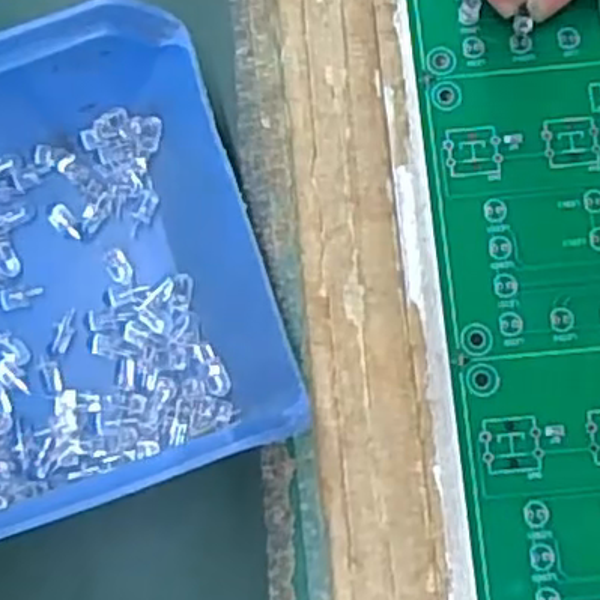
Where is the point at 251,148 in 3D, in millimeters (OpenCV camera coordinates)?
(-12, -39, 234)

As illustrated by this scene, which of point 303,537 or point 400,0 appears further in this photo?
point 400,0

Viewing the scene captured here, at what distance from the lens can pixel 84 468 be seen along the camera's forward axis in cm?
22.0

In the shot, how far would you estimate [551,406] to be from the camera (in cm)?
23.2

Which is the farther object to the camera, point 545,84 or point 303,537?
point 545,84

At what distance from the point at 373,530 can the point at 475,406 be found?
0.04 m

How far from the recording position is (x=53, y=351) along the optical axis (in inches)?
8.94

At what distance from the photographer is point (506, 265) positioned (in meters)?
0.24

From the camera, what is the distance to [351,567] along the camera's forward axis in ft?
0.71

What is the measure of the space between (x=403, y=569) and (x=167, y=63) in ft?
0.43

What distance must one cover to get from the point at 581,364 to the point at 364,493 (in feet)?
0.21

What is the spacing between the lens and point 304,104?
0.24 metres

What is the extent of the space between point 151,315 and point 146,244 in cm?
1.8

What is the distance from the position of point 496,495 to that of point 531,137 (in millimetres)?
94

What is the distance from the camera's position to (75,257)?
23.2 cm

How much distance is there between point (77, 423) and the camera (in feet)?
0.73

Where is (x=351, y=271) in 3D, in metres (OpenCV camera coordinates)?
(0.013, -0.007, 0.229)

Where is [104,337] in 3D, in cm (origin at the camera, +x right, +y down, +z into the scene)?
(-4.8, 0.9, 22.6)

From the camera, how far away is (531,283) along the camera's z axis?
23.7cm

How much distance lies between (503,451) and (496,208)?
0.06m
